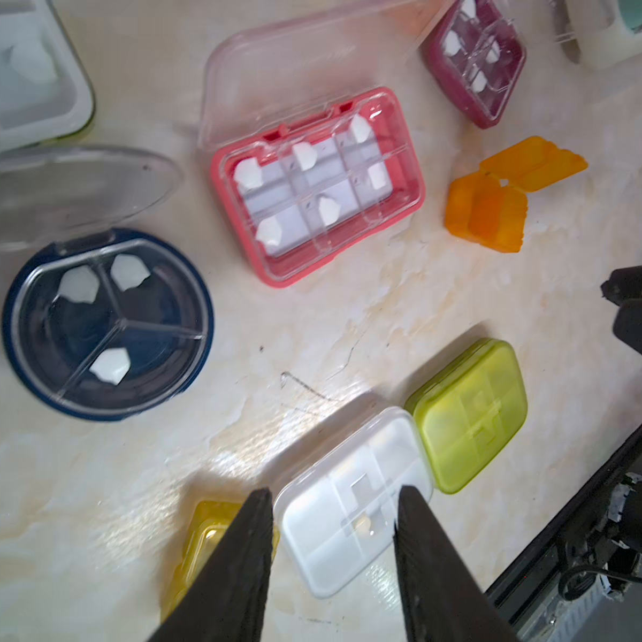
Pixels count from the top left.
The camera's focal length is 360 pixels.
Wrist camera view: which way, up or down, to aim the gripper at the lid at (35, 197)?
Up
What's the left-right separation from the fingertips to the lid at (35, 197)? Measure in centimeters.
11.7 cm to the left
What's the approach distance from the fingertips to the lid at (35, 197)? Measure in centimeters.
8.5 cm
